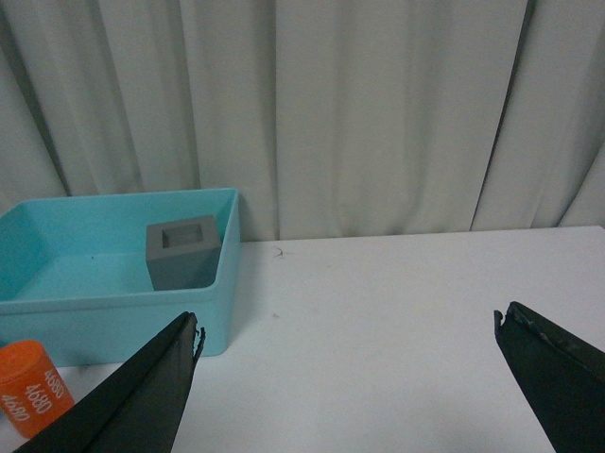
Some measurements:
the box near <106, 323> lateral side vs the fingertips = left
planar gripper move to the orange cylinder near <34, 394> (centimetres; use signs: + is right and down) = [-23.6, 20.9]
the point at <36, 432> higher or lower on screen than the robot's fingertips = lower
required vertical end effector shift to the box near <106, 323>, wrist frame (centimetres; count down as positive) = 19.5
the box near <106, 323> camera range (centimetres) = 37.0
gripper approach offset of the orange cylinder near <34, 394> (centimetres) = 12.8
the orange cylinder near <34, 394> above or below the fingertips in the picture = below
